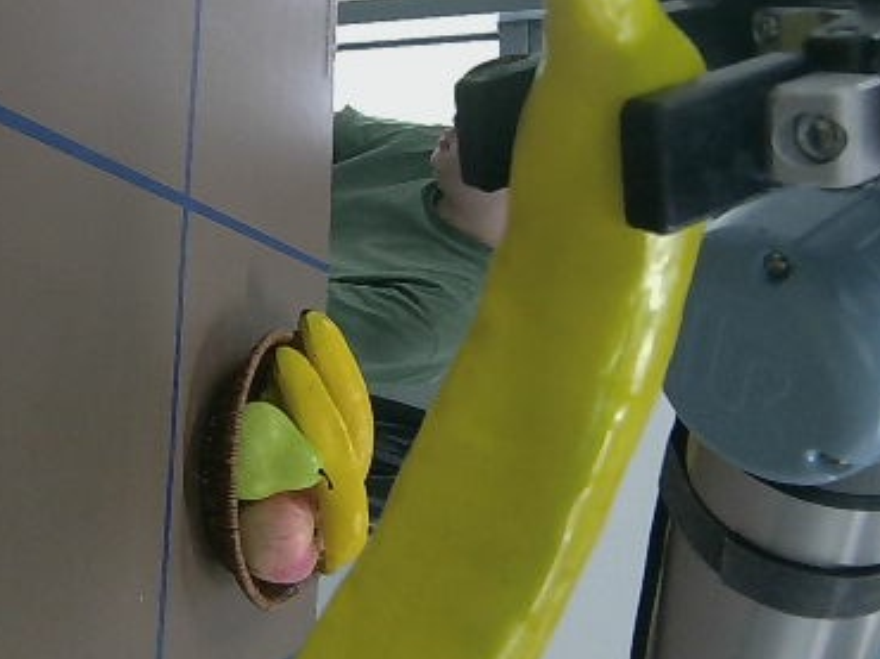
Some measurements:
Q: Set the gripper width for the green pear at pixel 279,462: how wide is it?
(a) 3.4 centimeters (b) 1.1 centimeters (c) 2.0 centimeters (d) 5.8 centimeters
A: (d) 5.8 centimeters
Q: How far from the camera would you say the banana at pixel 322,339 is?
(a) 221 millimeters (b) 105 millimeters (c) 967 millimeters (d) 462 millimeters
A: (c) 967 millimeters
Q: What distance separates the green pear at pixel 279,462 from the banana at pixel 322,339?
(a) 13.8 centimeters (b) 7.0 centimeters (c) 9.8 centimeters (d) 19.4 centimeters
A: (a) 13.8 centimeters
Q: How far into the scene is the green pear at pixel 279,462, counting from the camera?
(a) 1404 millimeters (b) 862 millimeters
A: (b) 862 millimeters
